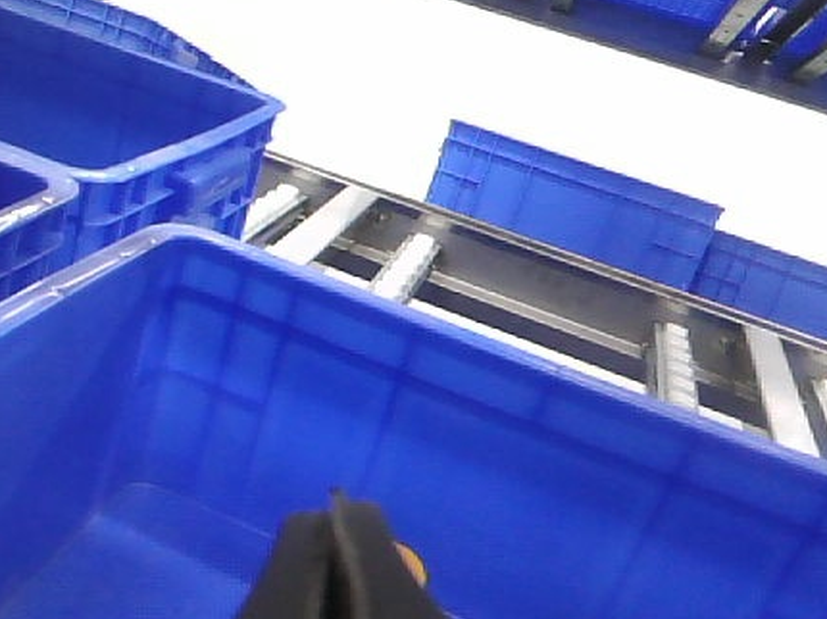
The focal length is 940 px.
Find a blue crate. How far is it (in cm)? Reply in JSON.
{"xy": [633, 225], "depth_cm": 146.2}
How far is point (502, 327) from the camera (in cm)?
112.5
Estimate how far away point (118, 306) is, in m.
0.446
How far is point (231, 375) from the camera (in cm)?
50.6
